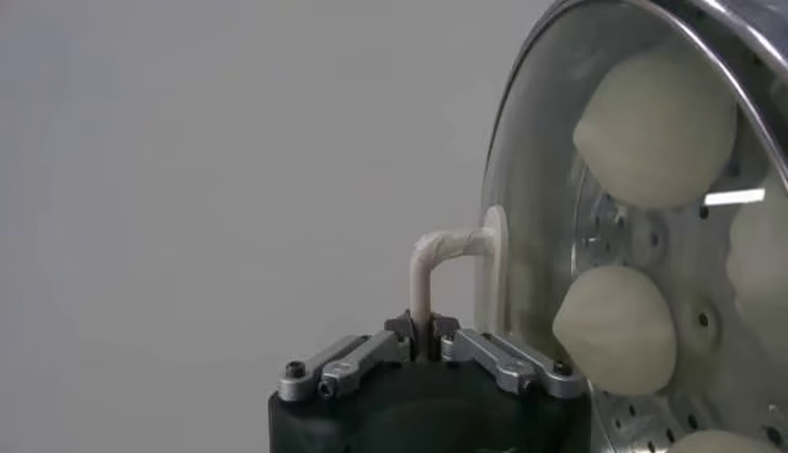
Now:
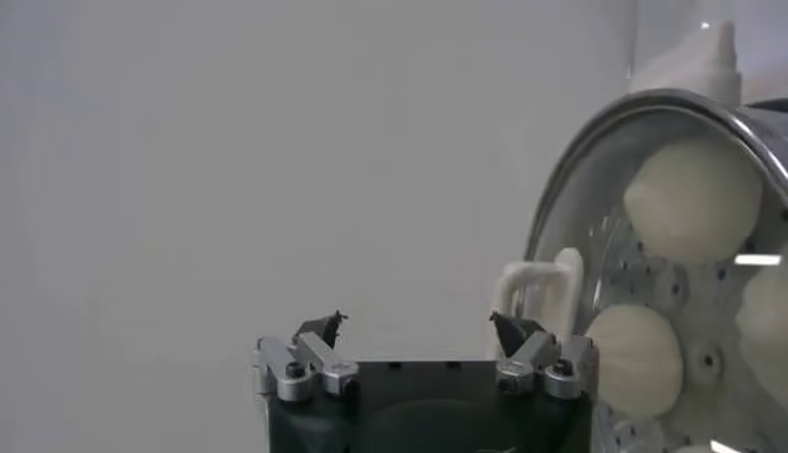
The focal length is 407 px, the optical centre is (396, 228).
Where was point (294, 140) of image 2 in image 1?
[236, 147]
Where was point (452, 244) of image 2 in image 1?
[422, 229]
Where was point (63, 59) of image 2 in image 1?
out of view
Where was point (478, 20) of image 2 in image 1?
out of view
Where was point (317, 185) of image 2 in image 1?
[267, 190]
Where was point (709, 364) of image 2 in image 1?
[704, 325]
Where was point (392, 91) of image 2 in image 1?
[333, 77]
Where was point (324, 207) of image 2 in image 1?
[279, 213]
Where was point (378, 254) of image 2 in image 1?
[345, 253]
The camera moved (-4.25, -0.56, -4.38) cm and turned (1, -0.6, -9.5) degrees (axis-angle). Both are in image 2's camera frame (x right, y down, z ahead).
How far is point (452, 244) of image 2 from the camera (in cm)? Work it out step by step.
In image 1: (422, 229)
Lens distortion: small
Without the rotation = (422, 229) rotated by (-1, 0.6, 9.5) degrees = (425, 241)
Parallax in x = 425 - 452 = -27 px
Pixels from centre = 425 - 396 = 29 px
Depth = (focal length * move right - pixels from centre * move ahead) / parallax = (407 * (-4.25) - 29 * (-4.38)) / (-27) = (-1729.75 - (-127.02)) / (-27) = -1602.73 / (-27) = 59.4 cm
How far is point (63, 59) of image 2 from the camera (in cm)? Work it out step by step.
In image 1: out of view, so can't triangulate
Depth by eye ~ 57.3 cm
